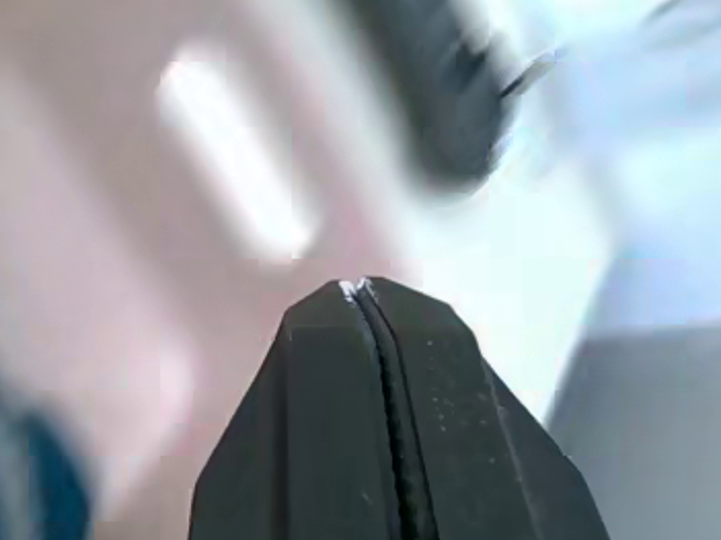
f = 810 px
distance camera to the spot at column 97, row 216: 0.253 m.
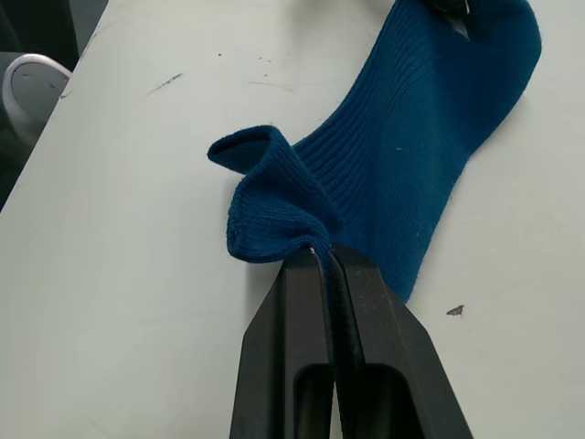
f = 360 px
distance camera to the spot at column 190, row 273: 0.119 m.
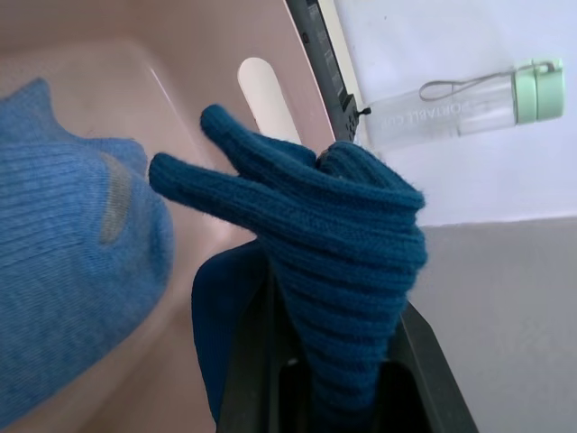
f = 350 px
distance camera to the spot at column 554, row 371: 0.378 m.
